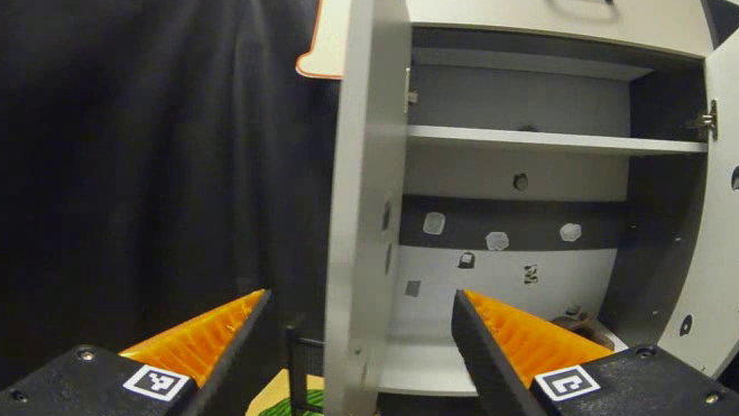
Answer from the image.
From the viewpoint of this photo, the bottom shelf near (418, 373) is fifty-five centimetres away.
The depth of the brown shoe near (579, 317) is fifty-nine centimetres.
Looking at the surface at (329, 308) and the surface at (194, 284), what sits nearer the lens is the surface at (329, 308).
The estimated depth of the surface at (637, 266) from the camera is fifty-five centimetres.
